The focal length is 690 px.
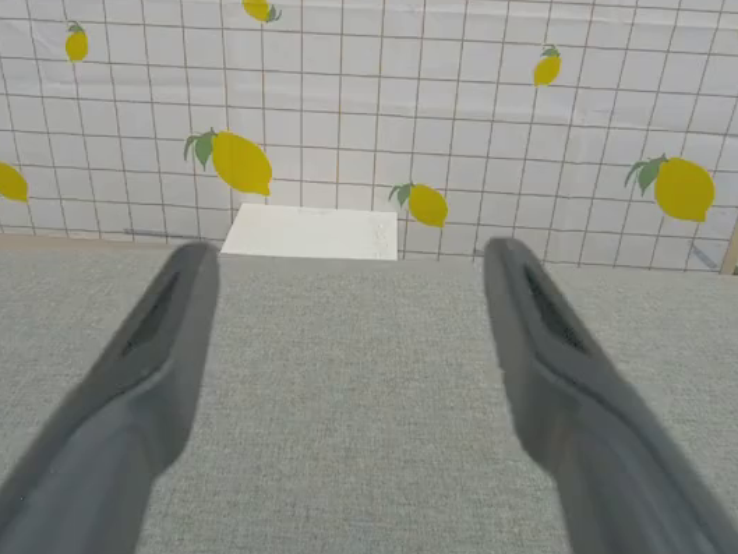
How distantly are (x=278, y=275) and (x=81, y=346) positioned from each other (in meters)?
0.12

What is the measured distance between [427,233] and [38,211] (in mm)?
576

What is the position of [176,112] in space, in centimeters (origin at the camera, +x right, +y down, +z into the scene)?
(-26.0, -22.2, 88.8)

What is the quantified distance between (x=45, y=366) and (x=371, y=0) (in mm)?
630

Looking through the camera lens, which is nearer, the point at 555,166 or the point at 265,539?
the point at 265,539

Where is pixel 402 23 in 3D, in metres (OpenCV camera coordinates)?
(0.040, -0.314, 0.820)

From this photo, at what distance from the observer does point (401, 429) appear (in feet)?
1.00

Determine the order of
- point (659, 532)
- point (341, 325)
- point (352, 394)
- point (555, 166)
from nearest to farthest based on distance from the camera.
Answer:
point (659, 532), point (352, 394), point (341, 325), point (555, 166)

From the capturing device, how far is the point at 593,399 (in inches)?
3.70

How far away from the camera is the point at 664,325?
38.8 centimetres

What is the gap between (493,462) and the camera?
29.1cm

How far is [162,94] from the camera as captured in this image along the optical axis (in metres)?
0.88

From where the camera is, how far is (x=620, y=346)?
1.208 ft

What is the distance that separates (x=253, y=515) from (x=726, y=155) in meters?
0.86

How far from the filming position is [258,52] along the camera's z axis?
2.765 ft

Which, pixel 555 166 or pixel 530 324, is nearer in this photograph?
pixel 530 324

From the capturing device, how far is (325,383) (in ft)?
1.08

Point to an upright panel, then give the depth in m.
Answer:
(300, 14), 0.817 m
